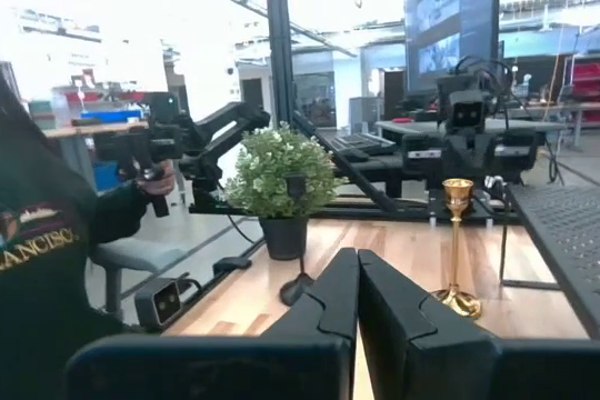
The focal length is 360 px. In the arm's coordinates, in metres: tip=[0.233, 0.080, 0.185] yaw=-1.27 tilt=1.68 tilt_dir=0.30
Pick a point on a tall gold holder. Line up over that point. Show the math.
Tall gold holder: pixel (457, 196)
Going straight down, the gripper lands: below the image
Gap right in the image ≈ 0.133 m
Gap up in the image ≈ 0.284 m
Image right, in the arm's axes = (cos(yaw), sin(yaw)) = (cos(-1.27), sin(-1.27)) = (0.296, -0.955)
Image up, in the arm's axes = (-sin(yaw), cos(yaw)) = (0.955, 0.296)
Move = gap right * image right + gap up * image up = 0.133 * (0.296, -0.955) + 0.284 * (0.955, 0.296) = (0.311, -0.043) m
New position = tip + move = (0.233, 0.080) + (0.311, -0.043) = (0.544, 0.037) m
Distance to move = sqrt(0.311^2 + (-0.043)^2) = 0.314 m
Lined up before the move (within 0.02 m)? 0.314 >= 0.02, so no
